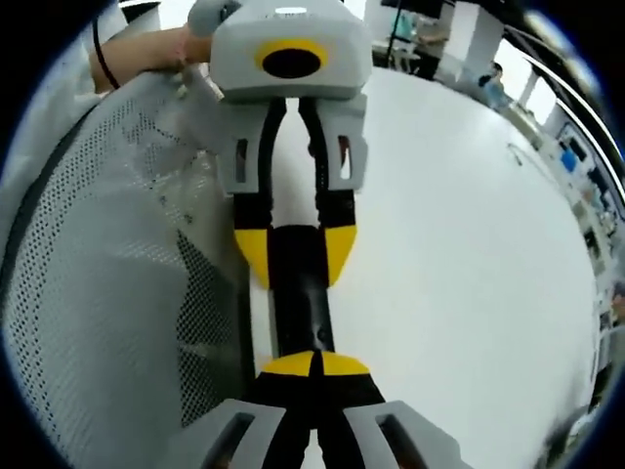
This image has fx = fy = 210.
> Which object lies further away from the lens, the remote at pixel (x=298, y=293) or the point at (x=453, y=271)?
point at (x=453, y=271)
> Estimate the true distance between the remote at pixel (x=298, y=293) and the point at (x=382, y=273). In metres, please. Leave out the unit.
0.07
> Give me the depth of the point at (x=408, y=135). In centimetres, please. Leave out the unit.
26
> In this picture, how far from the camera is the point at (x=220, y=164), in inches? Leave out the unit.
4
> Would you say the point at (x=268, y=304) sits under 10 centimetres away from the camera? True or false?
False
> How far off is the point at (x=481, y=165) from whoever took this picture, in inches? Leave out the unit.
10
